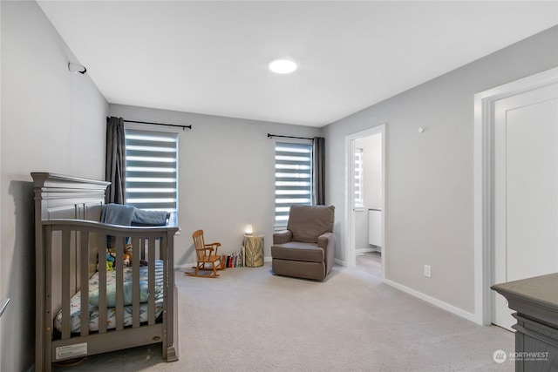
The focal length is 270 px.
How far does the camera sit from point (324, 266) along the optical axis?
366 centimetres

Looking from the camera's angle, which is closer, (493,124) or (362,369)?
(362,369)

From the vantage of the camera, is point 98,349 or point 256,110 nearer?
point 98,349

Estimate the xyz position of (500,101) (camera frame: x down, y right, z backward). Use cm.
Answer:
(-74, 194, -239)

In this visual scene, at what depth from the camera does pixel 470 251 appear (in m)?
2.57

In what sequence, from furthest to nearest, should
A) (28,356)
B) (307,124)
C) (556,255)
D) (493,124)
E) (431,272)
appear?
1. (307,124)
2. (431,272)
3. (493,124)
4. (556,255)
5. (28,356)

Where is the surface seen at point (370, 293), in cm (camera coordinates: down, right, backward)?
(127, 109, -325)

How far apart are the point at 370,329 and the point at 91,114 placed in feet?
11.5

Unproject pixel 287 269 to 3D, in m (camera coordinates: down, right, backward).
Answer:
(1.16, 0.11, -3.79)

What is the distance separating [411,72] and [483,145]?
986mm

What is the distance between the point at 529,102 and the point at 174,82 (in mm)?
3318

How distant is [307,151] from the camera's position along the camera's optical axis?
5.11 meters

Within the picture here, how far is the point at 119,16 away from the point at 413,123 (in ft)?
9.91

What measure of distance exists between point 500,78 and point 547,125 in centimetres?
55

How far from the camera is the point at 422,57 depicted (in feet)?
8.08

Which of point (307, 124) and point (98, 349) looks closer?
point (98, 349)

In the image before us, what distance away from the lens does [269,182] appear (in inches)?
188

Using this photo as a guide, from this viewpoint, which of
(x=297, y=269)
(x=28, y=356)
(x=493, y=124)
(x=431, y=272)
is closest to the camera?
(x=28, y=356)

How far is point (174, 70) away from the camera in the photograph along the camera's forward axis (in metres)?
2.74

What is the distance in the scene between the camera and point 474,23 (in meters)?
1.97

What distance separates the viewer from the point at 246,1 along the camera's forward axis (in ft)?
5.74

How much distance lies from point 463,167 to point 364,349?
1.91 meters

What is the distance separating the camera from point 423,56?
8.02 feet
